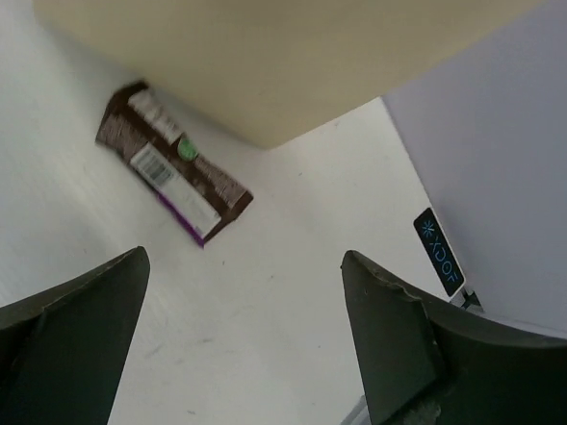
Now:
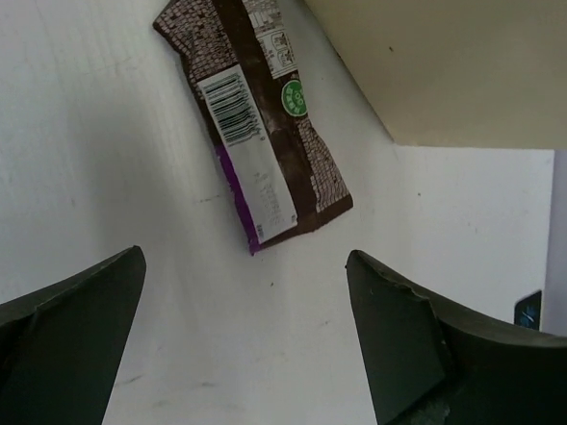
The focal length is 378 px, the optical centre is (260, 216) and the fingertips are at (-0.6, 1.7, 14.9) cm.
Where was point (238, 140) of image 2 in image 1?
[164, 183]
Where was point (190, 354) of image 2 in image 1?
[187, 322]
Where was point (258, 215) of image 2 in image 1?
[193, 221]
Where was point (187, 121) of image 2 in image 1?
[133, 184]
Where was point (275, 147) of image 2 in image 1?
[187, 179]
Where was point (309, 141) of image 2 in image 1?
[205, 169]
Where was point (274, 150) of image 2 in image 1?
[188, 181]
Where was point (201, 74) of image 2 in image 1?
[130, 154]
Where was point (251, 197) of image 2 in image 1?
[185, 212]
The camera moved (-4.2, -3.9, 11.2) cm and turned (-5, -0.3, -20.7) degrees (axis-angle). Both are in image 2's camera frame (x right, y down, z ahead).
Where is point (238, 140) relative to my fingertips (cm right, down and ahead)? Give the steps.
Match in image 1: (164, 183)
Lens distortion: small
Corrected for the turn = (164, 183) rotated by (5, 0.3, 20.7) degrees = (189, 118)
Shift in x = 189 - 238 = -49 px
Pixels from centre = 189 - 260 = -71 px
Depth = (focal length * move right - pixels from centre * move ahead) / shift = (378 * (-4.2) - (-71) * 11.2) / (-49) = (-1587.6 - (-795.2)) / (-49) = -792.4 / (-49) = 16.2 cm
Right of the camera = (x - centre x) * depth / focal length = (238 - 260) * 16.2 / 378 = -0.9 cm
Down from the camera = (y - centre y) * depth / focal length = (140 - 216) * 16.2 / 378 = -3.3 cm
From the fingertips = (right, down, depth) - fingertips = (-0.9, -3.3, 16.2) - (-0.6, 1.7, 14.9) = (-0.3, -5.0, 1.3) cm
Would closing now pinch that exact spot? no
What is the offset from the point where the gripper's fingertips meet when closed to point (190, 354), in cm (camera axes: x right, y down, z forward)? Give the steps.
Match in image 1: (187, 322)
Lens distortion: small
Corrected for the turn = (187, 322) rotated by (5, 0.3, 20.7) degrees = (164, 256)
Shift in y = 256 - 354 = -98 px
Pixels from centre = 256 - 216 = 40 px
Depth = (focal length * move down - pixels from centre * move ahead) / shift = (378 * (-3.9) - 40 * 11.2) / (-98) = (-1474.2 - 448) / (-98) = -1922.2 / (-98) = 19.6 cm
Right of the camera = (x - centre x) * depth / focal length = (190 - 260) * 19.6 / 378 = -3.6 cm
Down from the camera = (y - centre y) * depth / focal length = (354 - 216) * 19.6 / 378 = 7.2 cm
From the fingertips = (right, down, depth) - fingertips = (-3.6, 7.2, 19.6) - (-0.6, 1.7, 14.9) = (-3.0, 5.5, 4.7) cm
Would closing now pinch that exact spot? no
